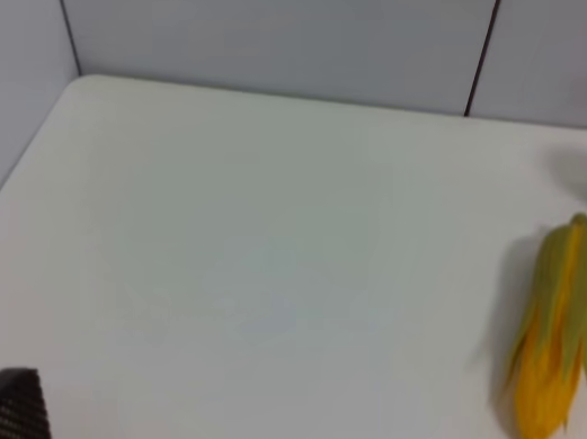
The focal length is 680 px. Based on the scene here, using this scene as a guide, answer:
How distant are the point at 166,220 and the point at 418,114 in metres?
0.260

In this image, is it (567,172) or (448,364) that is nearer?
(448,364)

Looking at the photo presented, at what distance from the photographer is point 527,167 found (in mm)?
582

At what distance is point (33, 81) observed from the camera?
574 millimetres

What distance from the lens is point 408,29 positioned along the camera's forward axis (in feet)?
1.932

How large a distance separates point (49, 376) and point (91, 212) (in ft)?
0.469

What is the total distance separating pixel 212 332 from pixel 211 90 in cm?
27.7

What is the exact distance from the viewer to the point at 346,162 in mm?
574

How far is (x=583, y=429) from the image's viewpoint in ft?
1.333

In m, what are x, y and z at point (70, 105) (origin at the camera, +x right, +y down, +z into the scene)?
(-0.198, -0.102, 0.613)

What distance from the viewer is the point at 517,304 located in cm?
47.3

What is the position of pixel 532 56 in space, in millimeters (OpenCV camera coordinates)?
(207, -141, 598)

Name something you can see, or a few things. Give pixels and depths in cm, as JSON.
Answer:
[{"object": "corn", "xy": [556, 325], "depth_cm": 41.2}]

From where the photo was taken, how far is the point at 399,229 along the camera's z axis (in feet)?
1.703

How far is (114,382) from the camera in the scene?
1.364 ft

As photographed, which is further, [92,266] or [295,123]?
[295,123]

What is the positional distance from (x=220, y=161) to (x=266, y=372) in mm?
206

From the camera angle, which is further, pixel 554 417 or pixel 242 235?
pixel 242 235
